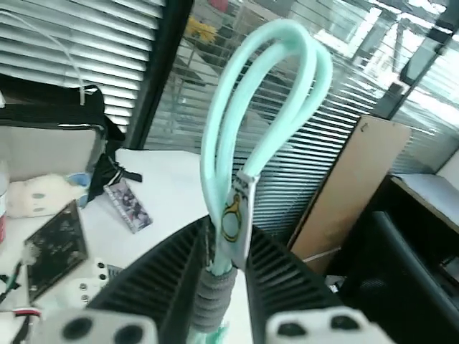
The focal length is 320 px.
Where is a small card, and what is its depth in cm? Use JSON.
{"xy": [134, 214], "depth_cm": 57.1}
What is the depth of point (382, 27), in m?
0.883
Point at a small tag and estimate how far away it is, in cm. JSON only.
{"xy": [238, 213], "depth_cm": 11.5}
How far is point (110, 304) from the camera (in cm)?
8.4
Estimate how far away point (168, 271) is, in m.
0.098
